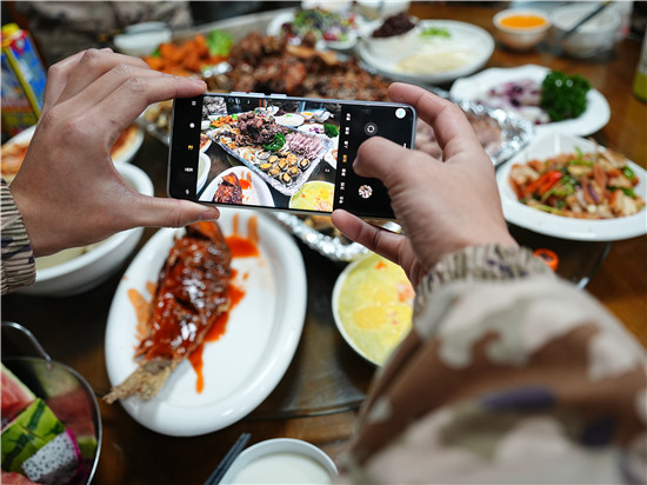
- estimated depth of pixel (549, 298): 25.8 cm
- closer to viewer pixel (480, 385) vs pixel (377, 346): Pixel (480, 385)
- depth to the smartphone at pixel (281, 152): 44.7 cm
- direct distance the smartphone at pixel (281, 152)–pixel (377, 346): 16.2 cm
